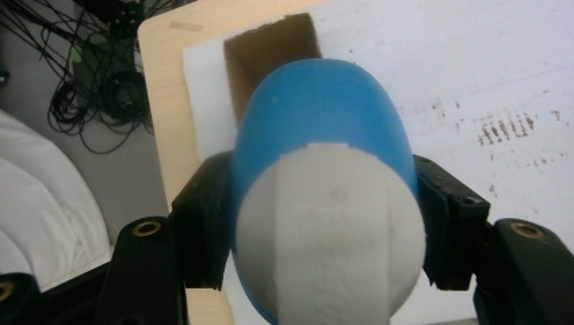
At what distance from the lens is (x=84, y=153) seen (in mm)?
1213

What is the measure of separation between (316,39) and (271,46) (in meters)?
0.065

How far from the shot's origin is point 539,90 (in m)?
0.399

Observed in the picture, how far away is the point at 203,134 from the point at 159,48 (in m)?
0.186

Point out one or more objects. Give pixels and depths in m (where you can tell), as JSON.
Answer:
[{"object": "blue bottle", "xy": [322, 115]}, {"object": "white cap", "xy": [332, 237], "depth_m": 0.056}]

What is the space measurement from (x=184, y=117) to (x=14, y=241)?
3.573ft

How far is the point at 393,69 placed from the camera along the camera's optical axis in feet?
1.428

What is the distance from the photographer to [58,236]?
1.110 metres

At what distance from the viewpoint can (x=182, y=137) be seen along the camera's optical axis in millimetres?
498

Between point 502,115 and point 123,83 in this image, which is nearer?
point 502,115

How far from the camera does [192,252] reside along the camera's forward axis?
7.5 centimetres

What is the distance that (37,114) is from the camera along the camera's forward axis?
4.148 ft

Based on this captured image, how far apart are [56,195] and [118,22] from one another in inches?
28.21

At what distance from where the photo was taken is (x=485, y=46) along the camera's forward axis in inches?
16.34

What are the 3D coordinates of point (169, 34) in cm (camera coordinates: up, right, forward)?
(22.7, -20.6, 51.8)

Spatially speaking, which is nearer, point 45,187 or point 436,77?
point 436,77

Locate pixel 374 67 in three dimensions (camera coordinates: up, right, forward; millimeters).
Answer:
(143, 133, 441)

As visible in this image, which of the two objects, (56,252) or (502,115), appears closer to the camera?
(502,115)
